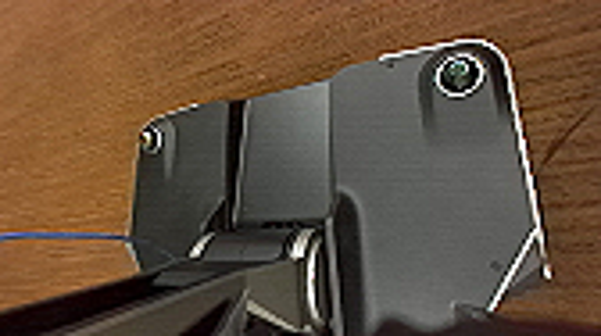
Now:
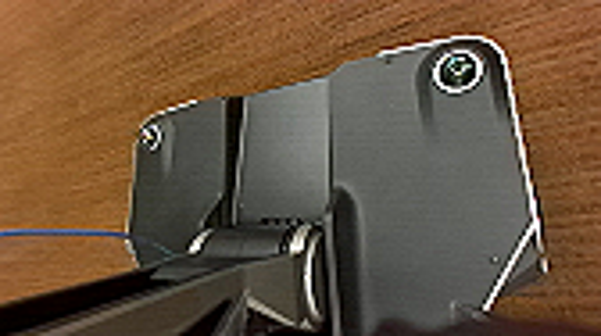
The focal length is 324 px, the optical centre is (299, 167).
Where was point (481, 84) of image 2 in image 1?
[483, 87]
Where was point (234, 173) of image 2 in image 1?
[234, 177]
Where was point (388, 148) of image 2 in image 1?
[389, 152]
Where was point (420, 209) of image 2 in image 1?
[421, 213]
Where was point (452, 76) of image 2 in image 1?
[454, 80]
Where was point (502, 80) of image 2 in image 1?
[504, 83]
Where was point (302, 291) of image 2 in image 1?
[303, 295]
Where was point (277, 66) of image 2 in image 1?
[280, 67]
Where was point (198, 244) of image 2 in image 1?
[198, 250]
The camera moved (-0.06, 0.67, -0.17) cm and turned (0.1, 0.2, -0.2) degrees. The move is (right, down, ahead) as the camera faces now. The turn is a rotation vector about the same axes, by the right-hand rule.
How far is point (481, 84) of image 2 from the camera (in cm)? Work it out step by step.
Same point in image 1: (483, 87)
Lens distortion: small
Without the rotation = (483, 87) rotated by (-0.1, -0.2, 0.2) degrees = (482, 88)
Parallax in y = 88 - 84 = 4 px, too small to triangulate
Depth by eye ≈ 38.9 cm
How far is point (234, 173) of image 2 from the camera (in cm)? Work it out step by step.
Same point in image 1: (234, 177)
Lens distortion: small
Without the rotation = (234, 177) rotated by (-0.1, -0.2, 0.2) degrees = (233, 177)
Parallax in y = 177 - 173 = 4 px, too small to triangulate
Depth by eye ≈ 54.8 cm
